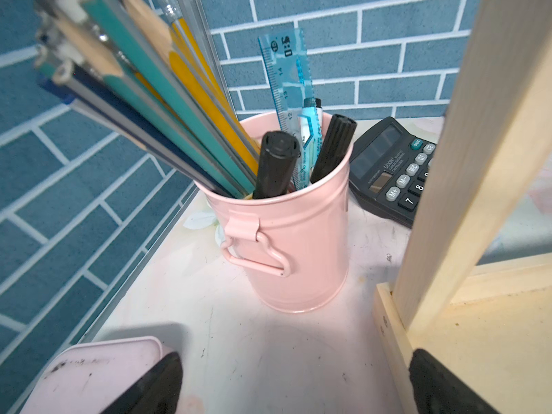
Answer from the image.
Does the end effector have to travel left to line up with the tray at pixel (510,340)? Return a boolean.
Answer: False
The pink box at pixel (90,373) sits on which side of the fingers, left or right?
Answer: It's left for the pink box at pixel (90,373).
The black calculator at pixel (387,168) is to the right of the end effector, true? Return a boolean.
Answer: True
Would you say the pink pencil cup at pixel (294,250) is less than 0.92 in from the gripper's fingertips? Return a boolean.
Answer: False
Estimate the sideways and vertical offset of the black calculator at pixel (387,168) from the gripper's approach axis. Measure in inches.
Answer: You'd move 3.8 in right and 1.0 in up.
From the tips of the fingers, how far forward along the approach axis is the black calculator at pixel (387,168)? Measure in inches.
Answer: 7.0 in in the pointing direction.
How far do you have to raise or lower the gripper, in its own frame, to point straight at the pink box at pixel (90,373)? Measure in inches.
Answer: It's 2.6 in down.
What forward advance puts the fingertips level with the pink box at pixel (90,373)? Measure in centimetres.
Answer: 3.3 cm or so.
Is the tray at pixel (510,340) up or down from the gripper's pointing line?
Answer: It's down.
